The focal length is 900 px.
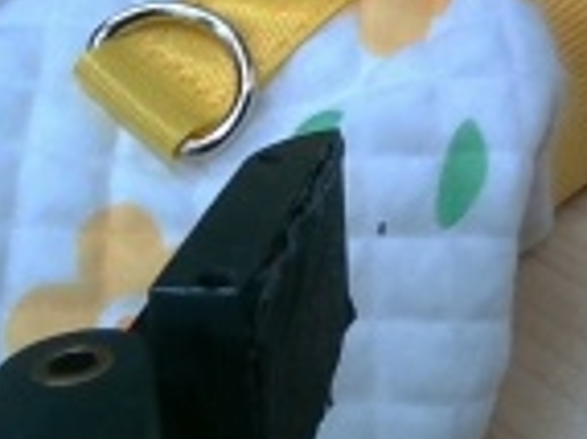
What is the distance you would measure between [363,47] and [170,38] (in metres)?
0.03

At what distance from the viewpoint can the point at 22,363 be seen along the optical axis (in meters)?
0.07

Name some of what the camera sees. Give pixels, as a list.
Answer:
- metal ring [178,75]

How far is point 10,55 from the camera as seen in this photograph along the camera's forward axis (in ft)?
0.44

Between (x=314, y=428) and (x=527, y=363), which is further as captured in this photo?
(x=527, y=363)

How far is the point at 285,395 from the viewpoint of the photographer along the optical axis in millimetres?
76

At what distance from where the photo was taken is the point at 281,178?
0.284 ft

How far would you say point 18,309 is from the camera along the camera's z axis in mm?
125

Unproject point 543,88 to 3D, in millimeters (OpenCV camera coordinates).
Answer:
(35, -19, 123)

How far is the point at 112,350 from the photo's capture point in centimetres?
7.2

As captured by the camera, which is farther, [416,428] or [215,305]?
[416,428]

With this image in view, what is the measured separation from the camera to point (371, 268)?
12.2 centimetres

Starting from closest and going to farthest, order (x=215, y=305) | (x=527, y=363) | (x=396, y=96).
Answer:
(x=215, y=305) → (x=396, y=96) → (x=527, y=363)

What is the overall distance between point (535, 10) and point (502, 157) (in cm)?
2.7

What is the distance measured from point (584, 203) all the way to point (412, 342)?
2.51 inches

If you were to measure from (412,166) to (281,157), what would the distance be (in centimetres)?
3.4

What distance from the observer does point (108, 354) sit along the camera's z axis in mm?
72

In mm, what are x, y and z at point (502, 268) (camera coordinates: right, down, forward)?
(29, 7, 121)
